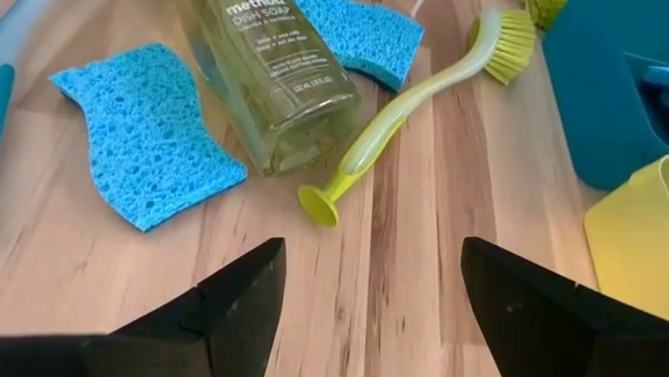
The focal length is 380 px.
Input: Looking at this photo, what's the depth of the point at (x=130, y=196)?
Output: The point at (x=130, y=196) sits 192 mm from the camera.
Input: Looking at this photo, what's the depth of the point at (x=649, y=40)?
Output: The point at (x=649, y=40) sits 361 mm from the camera.
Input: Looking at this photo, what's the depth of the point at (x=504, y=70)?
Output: The point at (x=504, y=70) sits 303 mm from the camera.
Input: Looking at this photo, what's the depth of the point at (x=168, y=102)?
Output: The point at (x=168, y=102) sits 218 mm from the camera.
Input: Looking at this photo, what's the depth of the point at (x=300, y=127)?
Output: The point at (x=300, y=127) sits 189 mm from the camera.
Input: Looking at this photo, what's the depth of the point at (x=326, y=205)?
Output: The point at (x=326, y=205) sits 207 mm from the camera.
